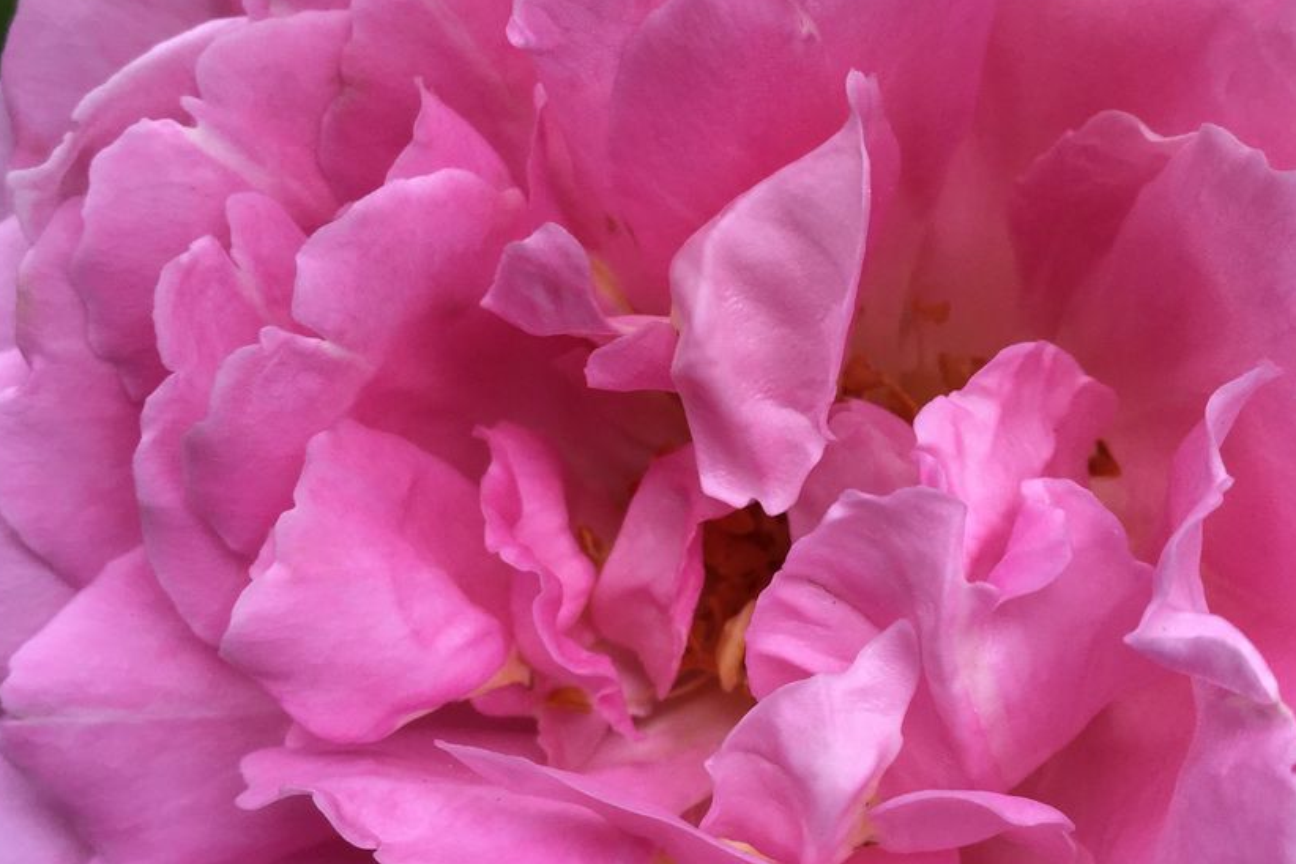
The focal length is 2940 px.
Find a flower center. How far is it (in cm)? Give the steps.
Pixel: (732, 593)
Opposite edges: (685, 689), (757, 505)
Size in pixels = sqrt((757 - 685)^2 + (689 - 505)^2) = 198 px
Real size: about 1.6 cm
Depth = focal length * real size / size in pixels = 2940 * 1.6 / 198 = 23.8 cm
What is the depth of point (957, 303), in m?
0.237
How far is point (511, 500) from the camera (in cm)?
22.3
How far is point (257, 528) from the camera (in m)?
0.206
